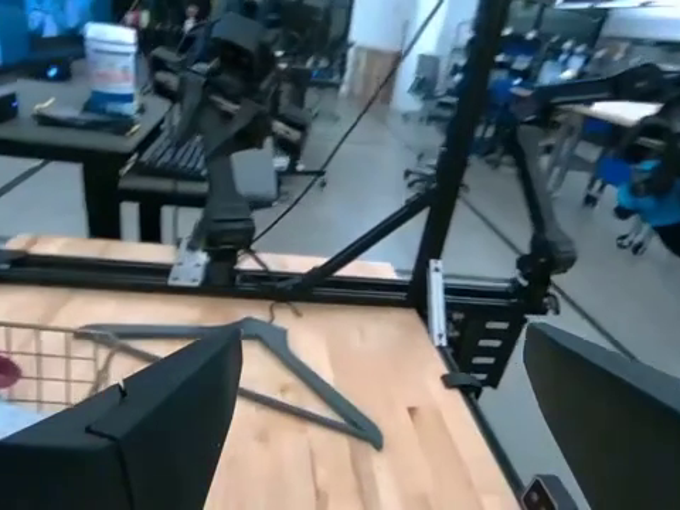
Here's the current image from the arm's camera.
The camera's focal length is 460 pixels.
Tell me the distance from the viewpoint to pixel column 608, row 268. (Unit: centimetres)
373.8 cm, roughly.
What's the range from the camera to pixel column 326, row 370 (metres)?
Its depth is about 0.671 m.
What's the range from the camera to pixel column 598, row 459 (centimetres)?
I'd say 8.1 cm.
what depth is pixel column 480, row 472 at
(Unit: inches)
21.7 in from the camera.
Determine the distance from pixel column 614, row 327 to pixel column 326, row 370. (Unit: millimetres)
My estimate is 2841 mm.
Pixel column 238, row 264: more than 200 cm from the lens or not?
no
